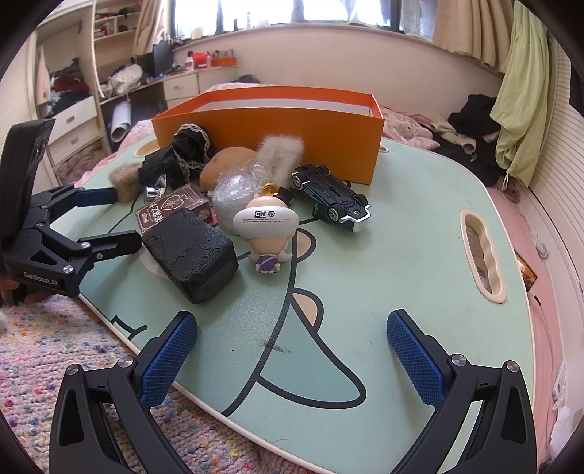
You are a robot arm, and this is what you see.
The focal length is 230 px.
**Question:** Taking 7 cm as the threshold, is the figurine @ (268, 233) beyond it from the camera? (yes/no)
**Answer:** yes

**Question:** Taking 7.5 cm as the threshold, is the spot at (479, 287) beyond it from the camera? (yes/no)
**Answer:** yes

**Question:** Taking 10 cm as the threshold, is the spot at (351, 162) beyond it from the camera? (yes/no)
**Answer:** yes

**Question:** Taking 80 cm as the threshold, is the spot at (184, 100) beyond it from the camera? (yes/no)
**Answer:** yes

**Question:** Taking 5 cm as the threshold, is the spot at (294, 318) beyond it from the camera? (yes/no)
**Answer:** yes

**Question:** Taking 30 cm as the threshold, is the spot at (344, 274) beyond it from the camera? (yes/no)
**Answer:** no

